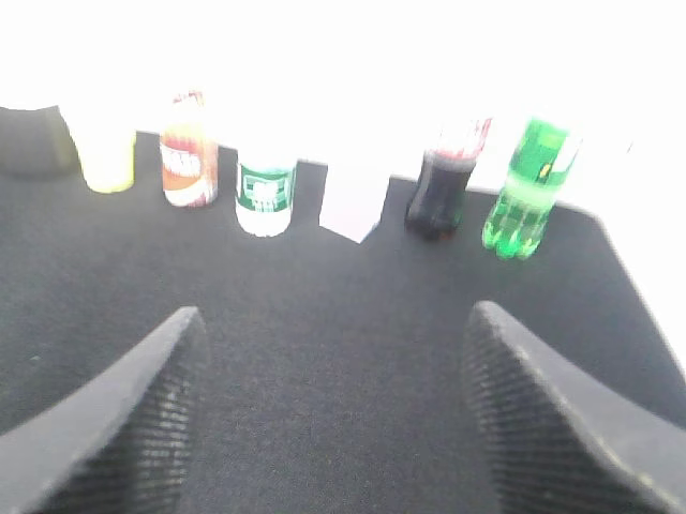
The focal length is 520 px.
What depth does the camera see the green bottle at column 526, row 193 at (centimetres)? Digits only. 54.4
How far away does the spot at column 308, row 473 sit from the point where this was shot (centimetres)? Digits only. 34.3
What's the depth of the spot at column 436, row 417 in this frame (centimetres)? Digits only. 39.4
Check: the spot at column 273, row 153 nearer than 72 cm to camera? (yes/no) yes
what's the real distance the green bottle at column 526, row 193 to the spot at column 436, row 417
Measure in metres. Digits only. 0.263
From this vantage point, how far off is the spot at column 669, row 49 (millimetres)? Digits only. 608
